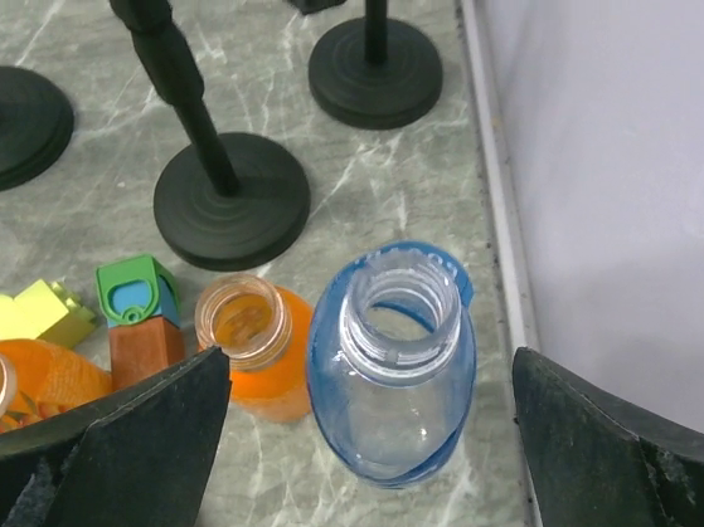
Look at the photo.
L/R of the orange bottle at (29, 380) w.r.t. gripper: left
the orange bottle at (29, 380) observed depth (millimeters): 225
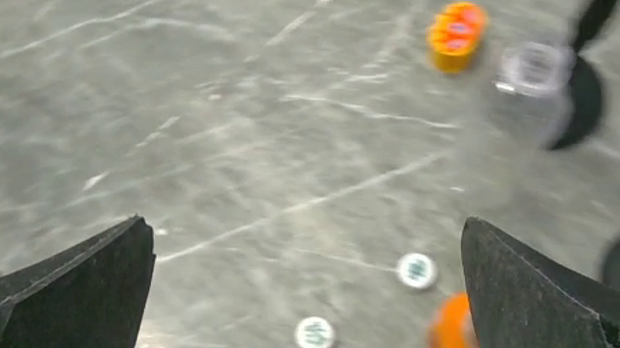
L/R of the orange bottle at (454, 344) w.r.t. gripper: right
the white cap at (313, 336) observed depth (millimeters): 435
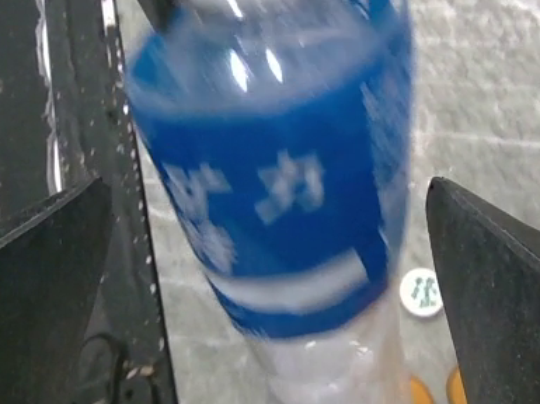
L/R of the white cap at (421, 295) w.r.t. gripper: right
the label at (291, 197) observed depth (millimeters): 102
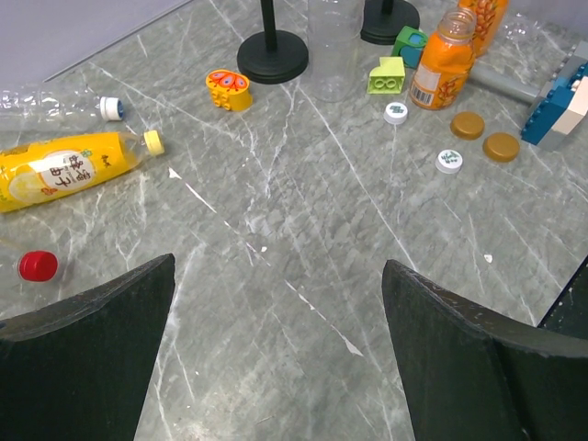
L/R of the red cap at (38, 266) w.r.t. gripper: left
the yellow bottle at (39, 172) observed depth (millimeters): 402
